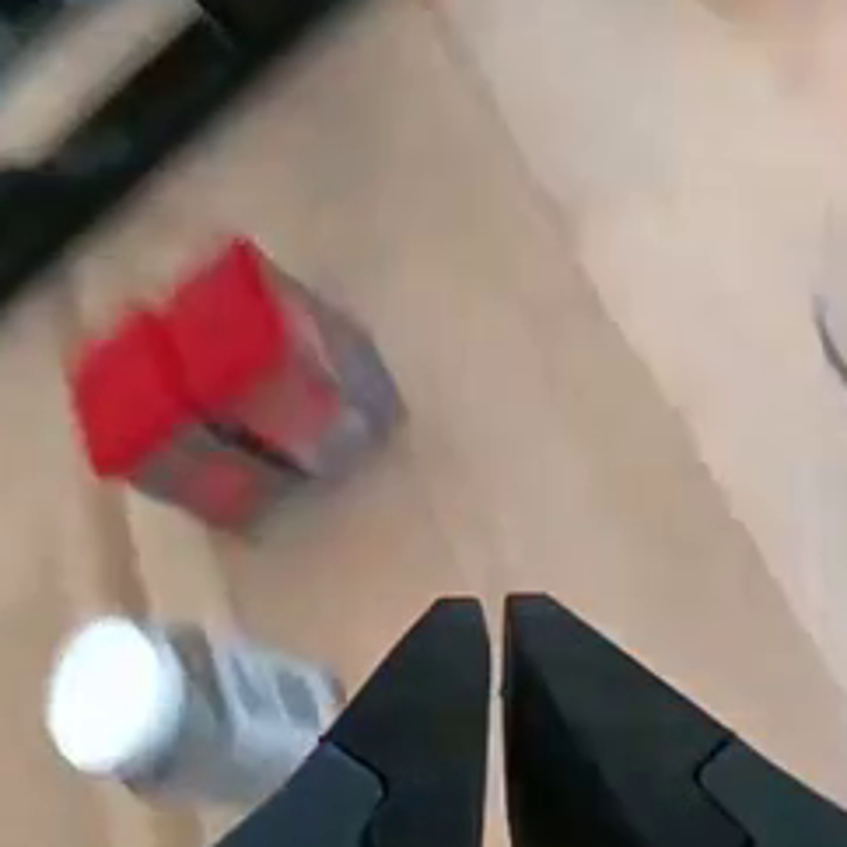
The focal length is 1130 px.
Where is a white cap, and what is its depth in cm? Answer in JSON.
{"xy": [120, 680], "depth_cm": 33.6}
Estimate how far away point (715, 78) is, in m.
0.42
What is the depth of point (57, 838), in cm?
47.9
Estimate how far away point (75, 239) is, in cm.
63.8
